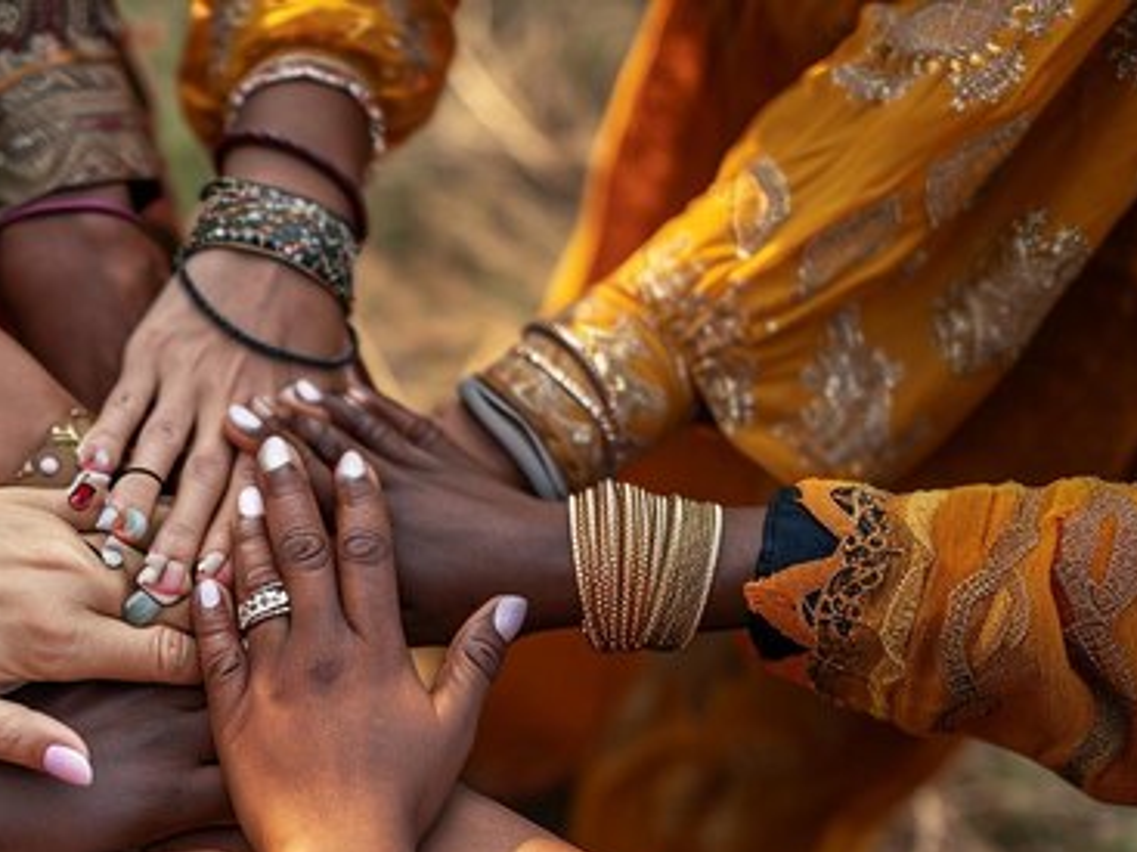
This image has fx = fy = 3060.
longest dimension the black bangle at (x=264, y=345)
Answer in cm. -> 6.5
